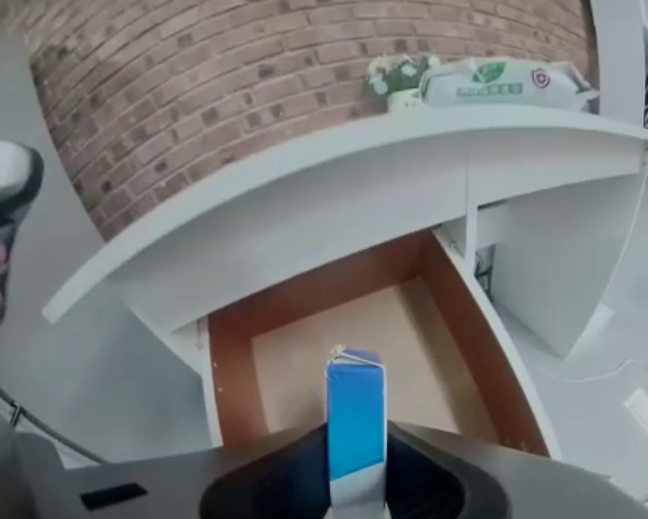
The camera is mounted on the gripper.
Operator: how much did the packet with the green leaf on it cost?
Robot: i can't tell what it cost from a photo.
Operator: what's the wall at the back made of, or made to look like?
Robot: it has a brick pattern in brownish tones.
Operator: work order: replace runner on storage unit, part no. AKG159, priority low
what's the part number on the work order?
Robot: the part number is AKG159.
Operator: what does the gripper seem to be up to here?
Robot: putting a box in a drawer, or taking it out
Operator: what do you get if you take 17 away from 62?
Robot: 62 minus 17 is 45.
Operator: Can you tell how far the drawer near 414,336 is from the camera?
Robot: 9.4 in
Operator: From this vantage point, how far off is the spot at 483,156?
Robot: 5.6 in
